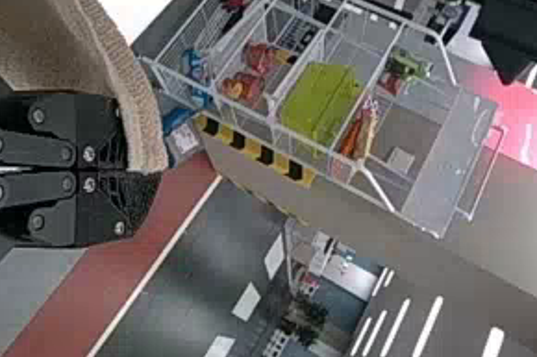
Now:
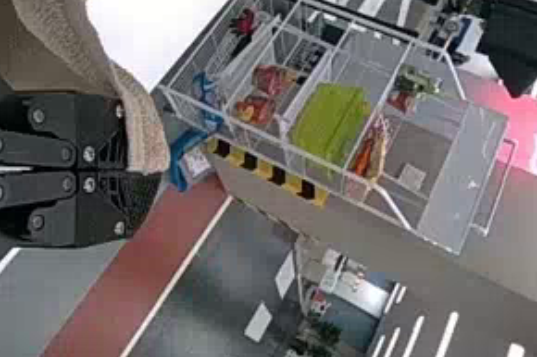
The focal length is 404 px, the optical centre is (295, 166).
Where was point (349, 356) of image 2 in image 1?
[335, 336]
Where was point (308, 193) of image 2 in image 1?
[295, 173]
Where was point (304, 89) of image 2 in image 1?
[295, 69]
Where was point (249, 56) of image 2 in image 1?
[239, 32]
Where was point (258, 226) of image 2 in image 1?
[247, 206]
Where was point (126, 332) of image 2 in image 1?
[112, 307]
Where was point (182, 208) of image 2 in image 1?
[170, 185]
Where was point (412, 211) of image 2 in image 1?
[398, 195]
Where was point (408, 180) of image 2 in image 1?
[396, 164]
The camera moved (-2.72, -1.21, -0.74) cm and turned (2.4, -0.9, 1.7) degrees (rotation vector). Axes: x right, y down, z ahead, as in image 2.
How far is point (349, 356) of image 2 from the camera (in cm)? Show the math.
Match in image 1: (335, 336)
Lens distortion: small
Without the rotation = (335, 336) rotated by (-2.4, 0.9, -1.7) degrees = (348, 355)
Disparity in x = 348 - 349 = -1 px, too small to triangulate
Depth by eye ~ 1320.5 cm
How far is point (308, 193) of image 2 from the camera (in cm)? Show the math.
Match in image 1: (295, 173)
Lens distortion: small
Without the rotation = (295, 173) rotated by (-2.4, 0.9, -1.7) degrees = (302, 190)
Disparity in x = 302 - 308 = -6 px, too small to triangulate
Depth by eye ~ 223.6 cm
